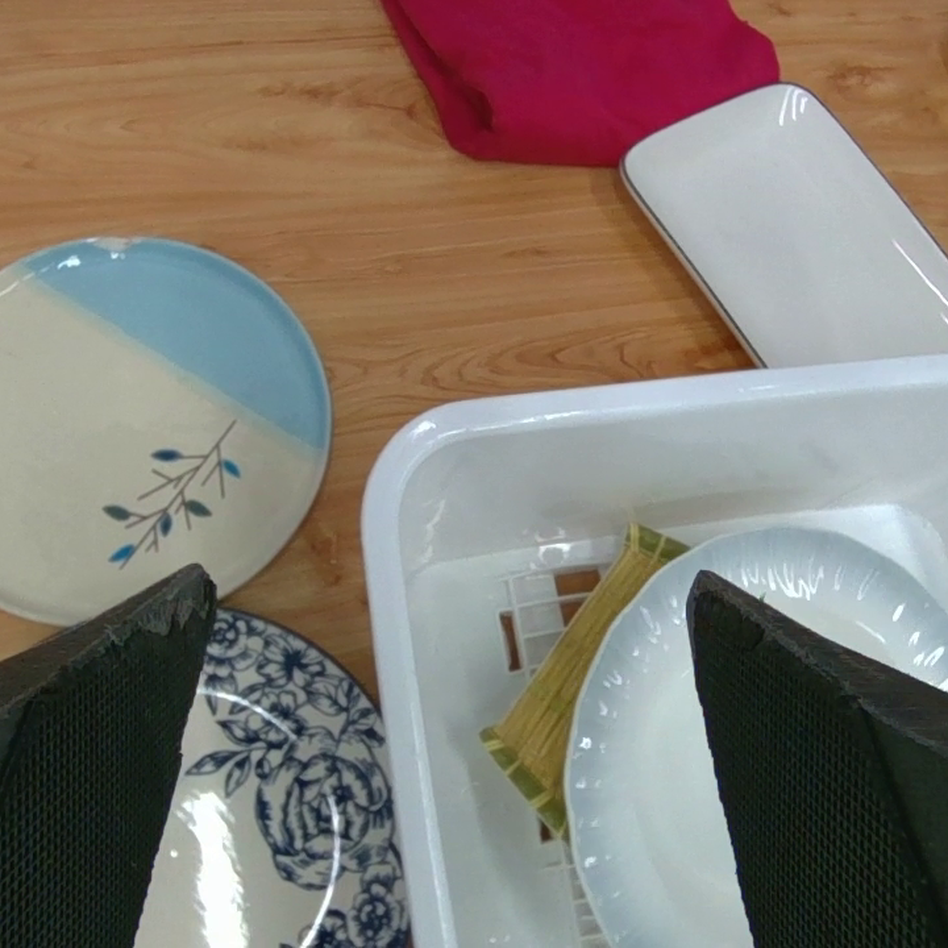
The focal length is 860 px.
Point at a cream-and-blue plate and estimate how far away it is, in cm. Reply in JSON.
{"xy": [115, 423], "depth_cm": 43.0}
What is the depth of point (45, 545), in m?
0.41
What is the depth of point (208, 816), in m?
0.38
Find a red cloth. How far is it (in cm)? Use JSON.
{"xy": [560, 77], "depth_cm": 48.9}
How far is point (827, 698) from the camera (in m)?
0.09
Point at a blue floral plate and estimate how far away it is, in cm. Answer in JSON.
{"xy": [278, 873], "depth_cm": 37.5}
